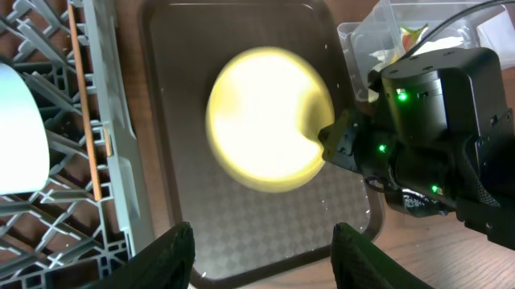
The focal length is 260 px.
- To get the thin wooden chopstick seen at (97,192) more centred, should the arm rotate the camera a bit left?
[A] no [B] yes
- B
- If you covered the right half of this photo with your hand, would most of the thin wooden chopstick seen at (97,192) still be visible?
[A] no [B] yes
- B
